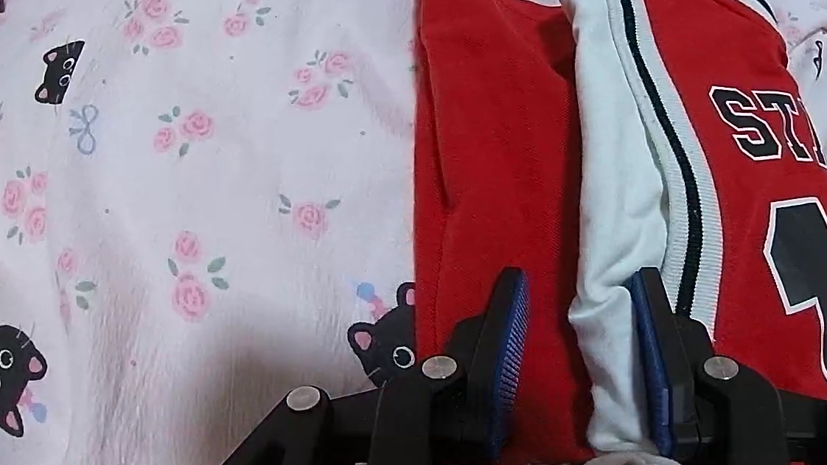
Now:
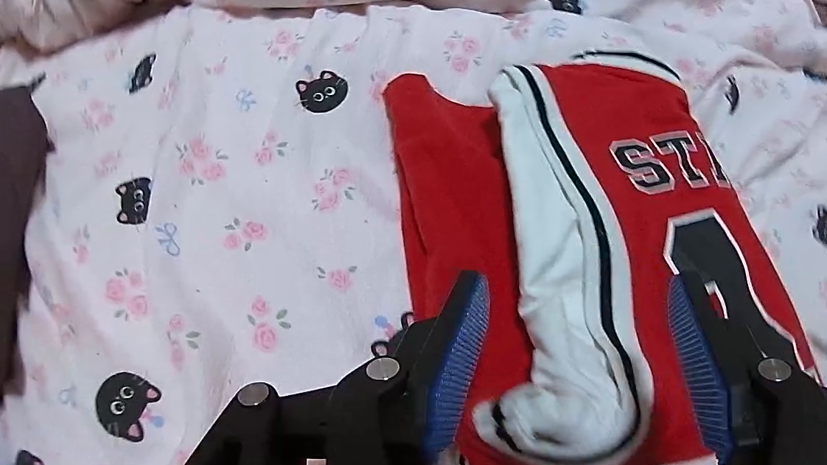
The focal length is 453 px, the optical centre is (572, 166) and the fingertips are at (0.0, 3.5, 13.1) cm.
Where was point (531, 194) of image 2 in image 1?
[608, 131]
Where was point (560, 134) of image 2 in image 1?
[649, 59]
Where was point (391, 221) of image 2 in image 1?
[398, 137]
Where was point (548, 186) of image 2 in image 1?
[630, 125]
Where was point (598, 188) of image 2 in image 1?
[694, 140]
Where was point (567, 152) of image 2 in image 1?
[657, 85]
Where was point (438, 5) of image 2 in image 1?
out of view
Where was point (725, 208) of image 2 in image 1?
out of view
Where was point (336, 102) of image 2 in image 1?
out of view
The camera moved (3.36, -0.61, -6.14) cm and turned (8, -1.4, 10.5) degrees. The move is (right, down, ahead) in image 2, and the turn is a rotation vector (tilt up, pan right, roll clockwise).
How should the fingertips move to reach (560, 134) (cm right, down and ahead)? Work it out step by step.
Same point in image 1: (649, 59)
Lens distortion: small
Without the rotation = (649, 59) rotated by (-8, 1.4, -10.5) degrees = (644, 111)
Parallax in x = 644 - 560 = 84 px
Pixels from centre = 644 - 572 = 72 px
Depth = (focal length * move right - pixels from centre * move ahead) / parallax = (453 * 3.36 - 72 * (-6.14)) / 84 = (1522.08 - (-442.08)) / 84 = 1964.16 / 84 = 23.4 cm
Right of the camera = (x - centre x) * depth / focal length = (560 - 572) * 23.4 / 453 = -0.6 cm
Down from the camera = (y - centre y) * depth / focal length = (134 - 166) * 23.4 / 453 = -1.7 cm
Offset = (right, down, depth) - fingertips = (-0.6, -1.7, 23.4) - (0.0, 3.5, 13.1) = (-0.6, -5.2, 10.3) cm
Between the fingers? no
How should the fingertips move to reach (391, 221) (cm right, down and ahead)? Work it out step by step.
Same point in image 1: (398, 137)
Lens distortion: too large to triangulate
Estimated depth: about 19.6 cm
Right of the camera: about -8.4 cm
Down from the camera: about 2.5 cm
Offset = (right, down, depth) - fingertips = (-8.4, 2.5, 19.6) - (0.0, 3.5, 13.1) = (-8.4, -1.0, 6.5) cm
Between the fingers? no
